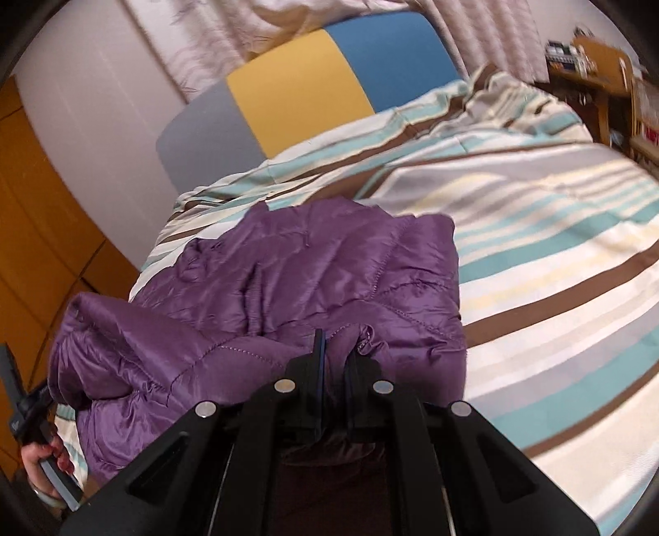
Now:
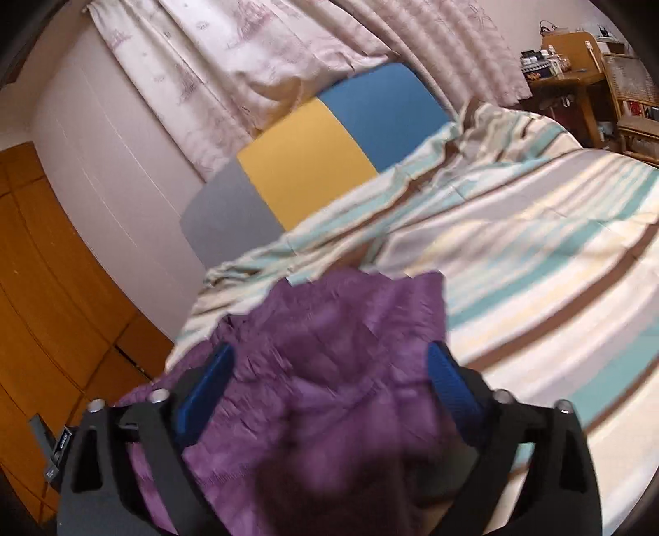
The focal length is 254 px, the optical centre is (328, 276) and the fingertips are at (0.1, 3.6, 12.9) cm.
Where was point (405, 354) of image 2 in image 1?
[411, 305]
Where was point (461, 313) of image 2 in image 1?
[469, 267]
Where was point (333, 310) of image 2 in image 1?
[320, 240]
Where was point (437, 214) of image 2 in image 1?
[442, 159]
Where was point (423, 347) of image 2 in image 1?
[433, 298]
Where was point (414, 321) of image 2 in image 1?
[423, 266]
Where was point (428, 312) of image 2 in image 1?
[441, 258]
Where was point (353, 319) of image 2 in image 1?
[344, 253]
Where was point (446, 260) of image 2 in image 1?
[454, 207]
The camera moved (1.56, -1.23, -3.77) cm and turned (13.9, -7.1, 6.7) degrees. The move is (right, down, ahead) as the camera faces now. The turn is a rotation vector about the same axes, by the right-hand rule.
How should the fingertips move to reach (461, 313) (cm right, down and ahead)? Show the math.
Same point in image 1: (469, 267)
Lens distortion: large, but it has little effect on this depth
Corrected for the turn = (469, 267) rotated by (-13.9, 7.1, -6.7) degrees = (517, 311)
Disparity in x = 517 - 461 = 56 px
Pixels from centre = 517 - 328 = 189 px
Depth = (focal length * move right - pixels from centre * move ahead) / disparity = (254 * 1.56 - 189 * (-3.77)) / 56 = (396.24 - (-712.53)) / 56 = 1108.77 / 56 = 19.8 cm
Right of the camera ~ 11.5 cm
Down from the camera ~ 3.2 cm
Offset = (right, down, depth) - fingertips = (11.5, 3.2, 19.8) - (0.1, 3.6, 12.9) = (11.4, -0.4, 6.9) cm
Between the fingers? no
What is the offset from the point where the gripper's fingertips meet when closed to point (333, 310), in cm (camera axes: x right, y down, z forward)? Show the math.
Same point in image 1: (320, 240)
Lens distortion: small
Corrected for the turn = (320, 240) rotated by (-13.9, 7.1, -6.7) degrees = (351, 301)
Disparity in x = 351 - 333 = 18 px
Pixels from centre = 351 - 328 = 23 px
Depth = (focal length * move right - pixels from centre * move ahead) / disparity = (254 * 1.56 - 23 * (-3.77)) / 18 = (396.24 - (-86.71)) / 18 = 482.95 / 18 = 26.8 cm
Right of the camera = (x - centre x) * depth / focal length = (333 - 328) * 26.8 / 254 = 0.5 cm
Down from the camera = (y - centre y) * depth / focal length = (310 - 276) * 26.8 / 254 = 3.6 cm
Offset = (right, down, depth) - fingertips = (0.5, 3.6, 26.8) - (0.1, 3.6, 12.9) = (0.4, 0.0, 13.9) cm
Between the fingers? no
